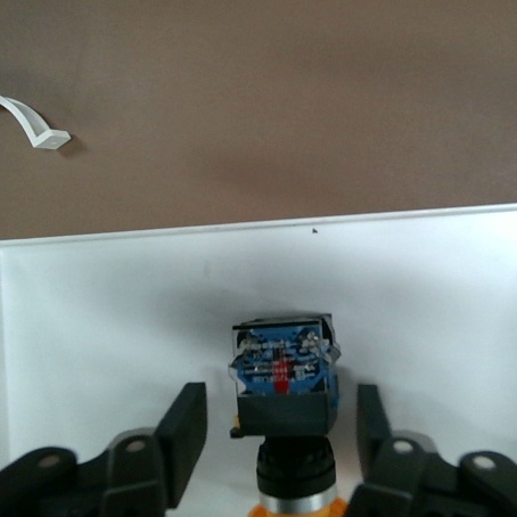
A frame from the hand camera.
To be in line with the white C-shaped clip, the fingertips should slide 23.8 centimetres left.
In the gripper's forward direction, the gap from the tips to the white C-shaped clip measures 28.3 centimetres.
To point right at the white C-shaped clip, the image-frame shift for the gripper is up.
